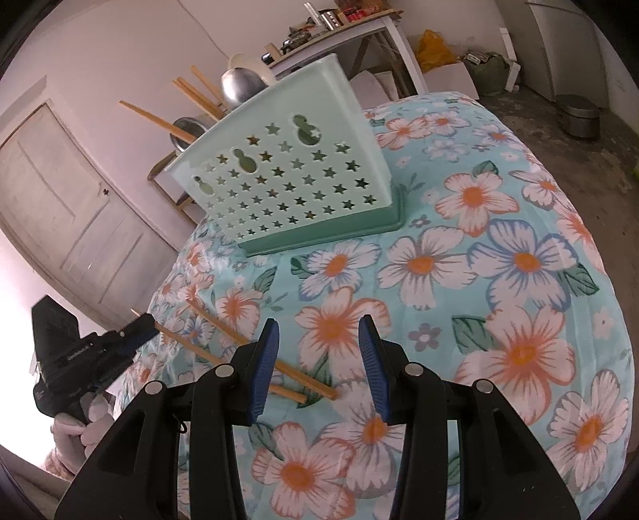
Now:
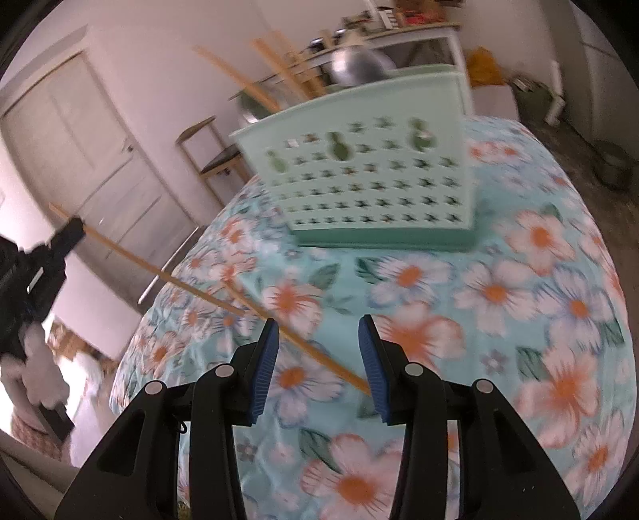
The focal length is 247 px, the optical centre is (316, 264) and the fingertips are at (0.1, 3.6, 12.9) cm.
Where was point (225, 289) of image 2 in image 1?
[190, 308]
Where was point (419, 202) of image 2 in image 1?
[332, 192]
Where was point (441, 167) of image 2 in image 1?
[338, 153]
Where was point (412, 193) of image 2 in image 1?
[322, 186]
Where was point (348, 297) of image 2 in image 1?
[283, 294]
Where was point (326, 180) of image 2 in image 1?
[247, 192]
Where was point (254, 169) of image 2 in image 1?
[190, 196]
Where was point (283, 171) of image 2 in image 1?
[212, 192]
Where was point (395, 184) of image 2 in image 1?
[304, 181]
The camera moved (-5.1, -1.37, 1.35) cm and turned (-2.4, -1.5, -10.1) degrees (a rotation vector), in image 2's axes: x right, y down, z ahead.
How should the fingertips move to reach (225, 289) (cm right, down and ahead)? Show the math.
Same point in image 1: (190, 308)
Lens distortion: too large to triangulate
Estimated depth ≈ 25.9 cm
Right of the camera ≈ -10.1 cm
Down from the camera ≈ 2.8 cm
Offset = (right, down, depth) − fingertips = (-10.1, 2.8, 25.9) − (0.1, 3.6, 12.9) = (-10.2, -0.8, 13.0) cm
Between the fingers? no
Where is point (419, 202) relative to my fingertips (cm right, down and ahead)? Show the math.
Same point in image 1: (332, 192)
Lens distortion: too large to triangulate
Estimated depth ≈ 17.2 cm
Right of the camera ≈ 7.8 cm
Down from the camera ≈ -4.7 cm
Offset = (right, down, depth) − fingertips = (7.8, -4.7, 17.2) − (0.1, 3.6, 12.9) = (7.7, -8.3, 4.3) cm
Between the fingers? no
